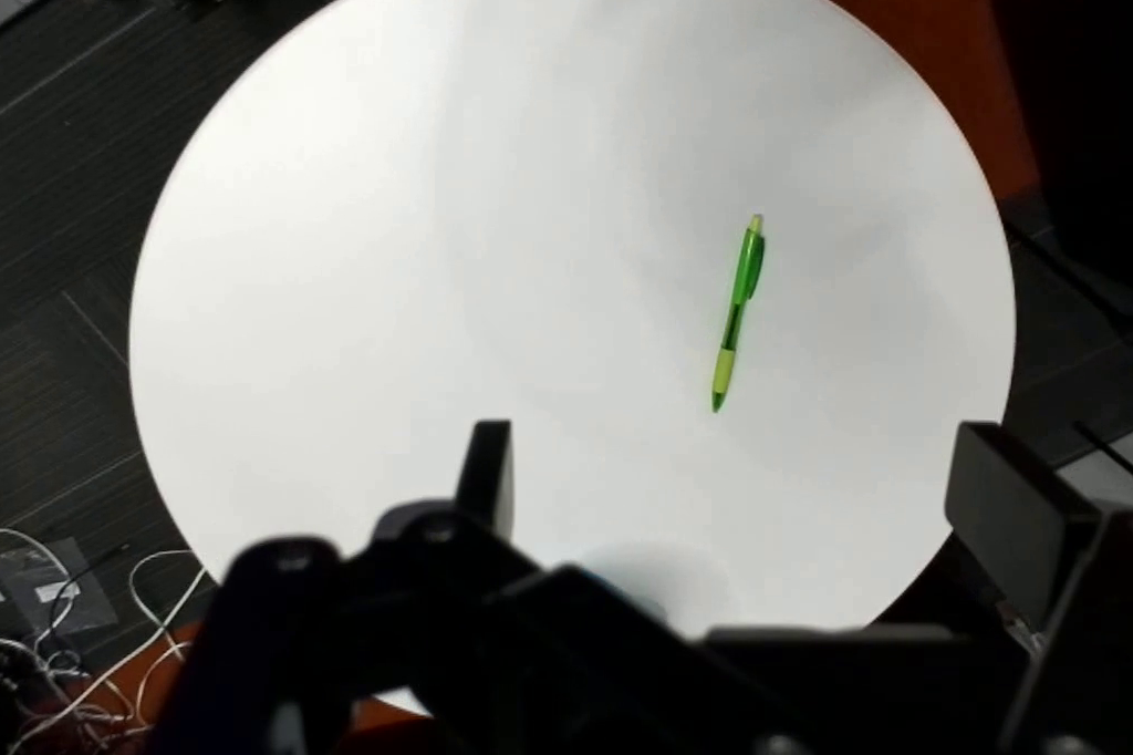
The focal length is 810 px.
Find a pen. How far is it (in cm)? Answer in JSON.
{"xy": [736, 318], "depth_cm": 53.2}
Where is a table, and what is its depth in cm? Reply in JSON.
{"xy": [360, 236], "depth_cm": 50.1}
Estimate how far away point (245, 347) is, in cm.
52.6
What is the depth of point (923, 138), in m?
0.494
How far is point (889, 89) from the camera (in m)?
0.480
